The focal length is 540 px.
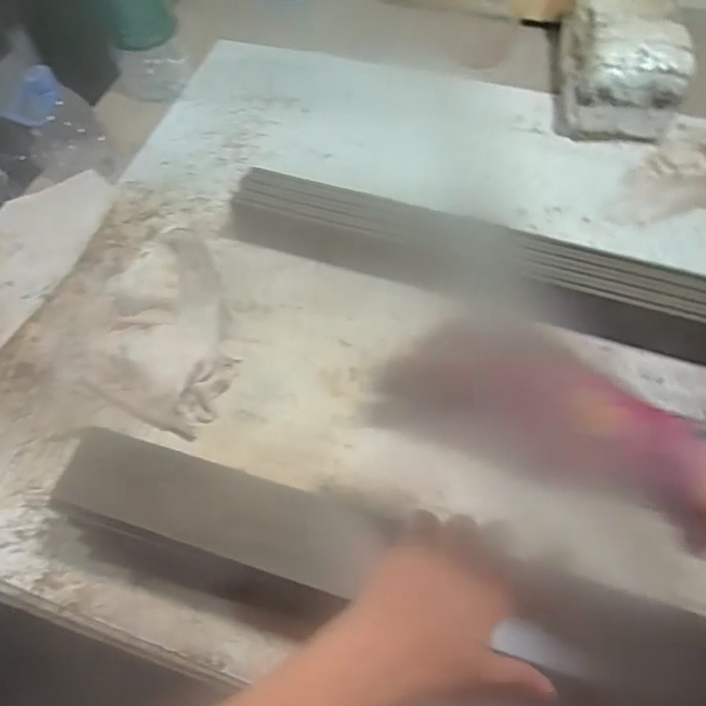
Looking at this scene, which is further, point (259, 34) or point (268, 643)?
point (259, 34)

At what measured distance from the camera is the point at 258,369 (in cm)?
57.2

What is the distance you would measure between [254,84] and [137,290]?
1.461 feet

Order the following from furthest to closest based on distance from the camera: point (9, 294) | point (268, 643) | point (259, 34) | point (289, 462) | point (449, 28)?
point (259, 34), point (449, 28), point (9, 294), point (289, 462), point (268, 643)

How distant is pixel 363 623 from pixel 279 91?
30.65 inches

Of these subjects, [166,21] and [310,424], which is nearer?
[310,424]

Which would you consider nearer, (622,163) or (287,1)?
(622,163)

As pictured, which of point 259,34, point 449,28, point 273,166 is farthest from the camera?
point 259,34

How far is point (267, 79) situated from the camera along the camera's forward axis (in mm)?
848

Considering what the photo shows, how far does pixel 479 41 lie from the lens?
2.928 ft

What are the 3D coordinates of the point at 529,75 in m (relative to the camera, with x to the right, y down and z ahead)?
(0.283, -0.448, 0.914)

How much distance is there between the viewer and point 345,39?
3.172 feet

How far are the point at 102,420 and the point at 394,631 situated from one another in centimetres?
37.5

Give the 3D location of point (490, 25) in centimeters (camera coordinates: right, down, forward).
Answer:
(21.2, -51.1, 88.1)

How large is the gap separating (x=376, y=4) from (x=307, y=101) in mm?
275

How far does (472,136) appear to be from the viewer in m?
0.795

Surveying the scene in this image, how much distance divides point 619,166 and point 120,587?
2.565 ft

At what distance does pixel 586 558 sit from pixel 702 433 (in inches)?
11.93

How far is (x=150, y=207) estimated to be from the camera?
707 millimetres

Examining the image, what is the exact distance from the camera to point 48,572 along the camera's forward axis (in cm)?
45.4

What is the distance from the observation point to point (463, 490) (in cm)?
51.3

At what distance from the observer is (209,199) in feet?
2.338

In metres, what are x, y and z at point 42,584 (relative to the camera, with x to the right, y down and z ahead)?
(-0.277, 0.206, 0.450)
